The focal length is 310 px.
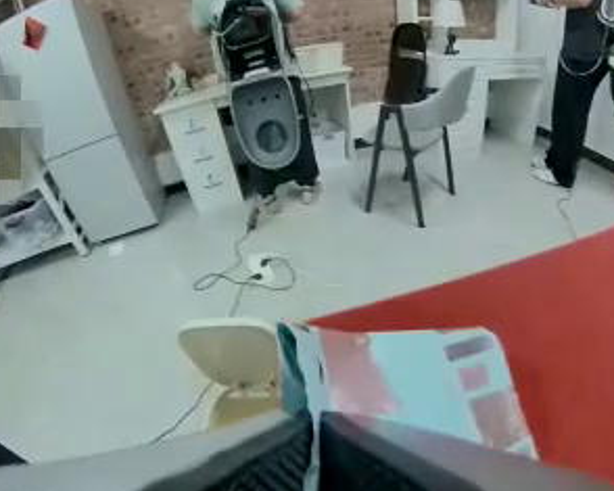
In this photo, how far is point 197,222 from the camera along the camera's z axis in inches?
80.09

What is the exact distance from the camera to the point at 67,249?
6.843ft

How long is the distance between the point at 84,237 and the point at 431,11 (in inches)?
121.38

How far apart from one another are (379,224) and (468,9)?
2157 mm

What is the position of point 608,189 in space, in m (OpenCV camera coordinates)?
(2.090, -0.415, 1.663)

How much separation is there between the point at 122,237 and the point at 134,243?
0.619 ft

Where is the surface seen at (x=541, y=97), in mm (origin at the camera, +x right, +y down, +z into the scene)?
(2016, -1306, 2207)

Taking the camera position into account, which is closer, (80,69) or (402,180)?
(80,69)

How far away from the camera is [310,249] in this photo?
63.81 inches

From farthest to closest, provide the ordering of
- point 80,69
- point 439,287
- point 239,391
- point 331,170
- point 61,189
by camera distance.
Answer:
point 331,170
point 61,189
point 80,69
point 239,391
point 439,287

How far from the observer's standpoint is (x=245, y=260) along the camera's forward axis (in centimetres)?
163.6

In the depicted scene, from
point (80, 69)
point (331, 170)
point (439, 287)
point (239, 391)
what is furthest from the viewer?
point (331, 170)

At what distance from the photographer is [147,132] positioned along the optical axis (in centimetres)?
222.9

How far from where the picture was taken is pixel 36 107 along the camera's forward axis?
1424 mm

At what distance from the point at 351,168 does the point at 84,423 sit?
220.3 cm

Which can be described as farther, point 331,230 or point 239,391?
point 331,230

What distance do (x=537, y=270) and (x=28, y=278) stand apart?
2.783m

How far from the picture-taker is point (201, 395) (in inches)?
41.87

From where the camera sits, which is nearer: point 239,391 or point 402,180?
point 239,391

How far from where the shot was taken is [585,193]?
5.445ft

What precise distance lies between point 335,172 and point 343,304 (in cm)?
128.4

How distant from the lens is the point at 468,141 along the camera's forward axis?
7.081 ft

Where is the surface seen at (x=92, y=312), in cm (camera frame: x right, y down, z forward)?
(-115.3, 35.0, 149.6)
